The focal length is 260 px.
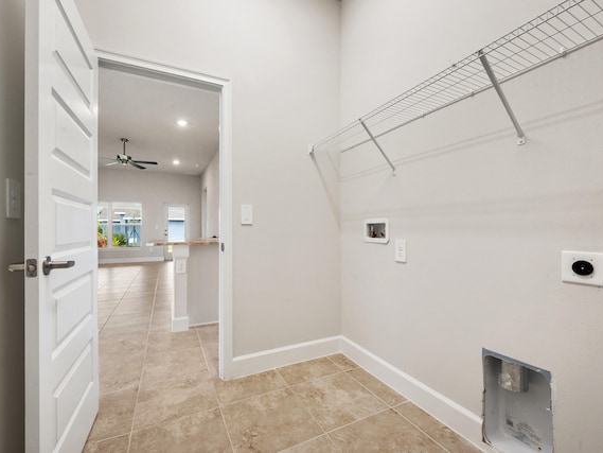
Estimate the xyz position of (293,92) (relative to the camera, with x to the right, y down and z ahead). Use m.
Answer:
(-0.07, -1.03, 2.02)

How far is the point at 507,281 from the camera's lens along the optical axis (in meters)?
1.16

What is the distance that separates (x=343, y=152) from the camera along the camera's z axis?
213cm

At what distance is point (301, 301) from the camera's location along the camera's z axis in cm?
205

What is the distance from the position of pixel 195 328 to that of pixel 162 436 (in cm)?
161

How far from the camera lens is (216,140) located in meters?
5.29

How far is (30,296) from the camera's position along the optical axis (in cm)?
79

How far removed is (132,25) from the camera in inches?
59.8

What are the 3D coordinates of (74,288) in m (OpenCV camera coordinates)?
(-0.99, 0.27, 1.10)

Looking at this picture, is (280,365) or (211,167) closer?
(280,365)

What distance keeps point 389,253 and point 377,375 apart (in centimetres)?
85

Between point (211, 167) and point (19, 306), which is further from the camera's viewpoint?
point (211, 167)

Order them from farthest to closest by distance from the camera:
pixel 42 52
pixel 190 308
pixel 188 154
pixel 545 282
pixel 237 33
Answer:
pixel 188 154
pixel 190 308
pixel 237 33
pixel 545 282
pixel 42 52

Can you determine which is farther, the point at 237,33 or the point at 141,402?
the point at 237,33

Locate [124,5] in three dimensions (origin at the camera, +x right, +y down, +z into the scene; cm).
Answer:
(-104, -129, 149)

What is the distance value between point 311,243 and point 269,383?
1.02 meters

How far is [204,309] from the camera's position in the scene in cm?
291

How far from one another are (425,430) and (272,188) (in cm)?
167

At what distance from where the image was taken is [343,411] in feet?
4.87

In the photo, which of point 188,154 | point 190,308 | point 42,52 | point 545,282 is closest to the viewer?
point 42,52

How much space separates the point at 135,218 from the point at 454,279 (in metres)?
9.44

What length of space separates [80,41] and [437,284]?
212 cm

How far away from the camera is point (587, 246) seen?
0.94m
